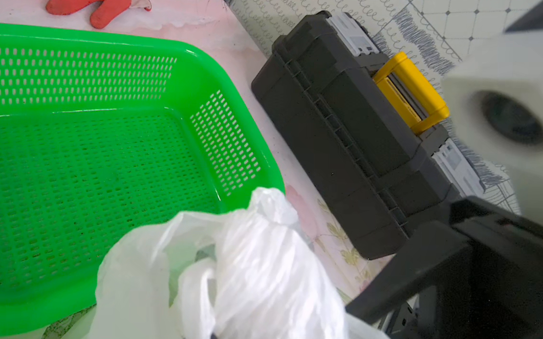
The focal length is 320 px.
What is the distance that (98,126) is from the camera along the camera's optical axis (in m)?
0.390

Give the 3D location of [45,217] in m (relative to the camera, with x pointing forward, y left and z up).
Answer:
(0.296, 0.238, -0.048)

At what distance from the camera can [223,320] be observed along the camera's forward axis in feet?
0.286

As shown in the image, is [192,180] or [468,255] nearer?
[468,255]

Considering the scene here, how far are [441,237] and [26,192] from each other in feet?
1.170

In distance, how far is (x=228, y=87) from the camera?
46.4 cm

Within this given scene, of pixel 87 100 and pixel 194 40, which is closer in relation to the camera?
pixel 87 100

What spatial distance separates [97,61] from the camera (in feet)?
1.161

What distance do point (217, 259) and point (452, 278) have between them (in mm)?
103

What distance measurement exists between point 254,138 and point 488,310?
0.327 metres

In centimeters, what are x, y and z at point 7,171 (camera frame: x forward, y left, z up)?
(29.0, 27.9, -0.2)

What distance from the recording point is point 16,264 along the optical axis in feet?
0.858

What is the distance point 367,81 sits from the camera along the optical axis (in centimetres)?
56.9

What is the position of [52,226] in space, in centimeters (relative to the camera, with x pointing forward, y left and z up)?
(29.8, 23.0, -5.6)

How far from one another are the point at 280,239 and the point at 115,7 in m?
0.550

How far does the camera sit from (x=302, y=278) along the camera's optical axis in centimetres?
9.9

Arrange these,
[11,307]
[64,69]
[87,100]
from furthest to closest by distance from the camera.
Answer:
[87,100], [64,69], [11,307]

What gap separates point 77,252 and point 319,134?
43.8 cm

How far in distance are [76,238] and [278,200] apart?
28.3 centimetres

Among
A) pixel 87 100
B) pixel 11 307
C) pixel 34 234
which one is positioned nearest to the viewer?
pixel 11 307

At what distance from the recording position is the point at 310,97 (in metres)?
0.597

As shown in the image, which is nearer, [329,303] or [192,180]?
[329,303]

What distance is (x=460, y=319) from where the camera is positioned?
158 mm
